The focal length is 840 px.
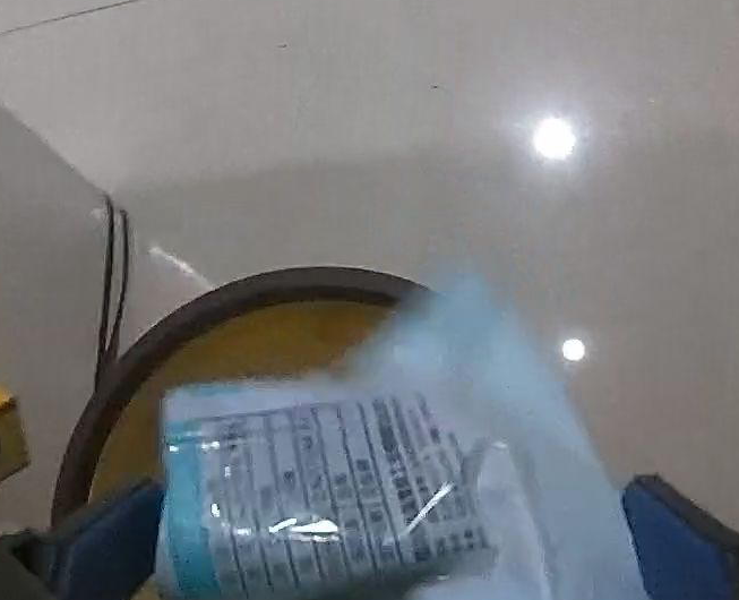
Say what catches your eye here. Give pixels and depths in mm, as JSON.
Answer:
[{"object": "blue plastic packet", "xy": [338, 491], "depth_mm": 124}]

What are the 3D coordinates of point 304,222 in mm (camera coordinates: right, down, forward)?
(-52, -63, 682)

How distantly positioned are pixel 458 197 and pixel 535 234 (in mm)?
69

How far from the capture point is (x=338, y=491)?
4.90 inches

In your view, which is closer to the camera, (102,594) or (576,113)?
(102,594)

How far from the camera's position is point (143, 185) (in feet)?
2.39

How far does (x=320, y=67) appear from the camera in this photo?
0.72 meters

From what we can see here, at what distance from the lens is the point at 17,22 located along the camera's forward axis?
0.84 metres

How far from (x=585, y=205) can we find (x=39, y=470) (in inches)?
17.74

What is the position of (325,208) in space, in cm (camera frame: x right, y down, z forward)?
(-3.6, -7.3, 68.0)

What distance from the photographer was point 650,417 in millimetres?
576

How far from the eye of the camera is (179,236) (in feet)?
2.31

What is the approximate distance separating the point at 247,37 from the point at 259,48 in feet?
0.07

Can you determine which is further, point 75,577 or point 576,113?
point 576,113

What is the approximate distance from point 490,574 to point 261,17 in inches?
28.17

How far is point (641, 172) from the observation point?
2.067 feet

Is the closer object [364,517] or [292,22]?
[364,517]

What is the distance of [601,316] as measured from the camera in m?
0.60
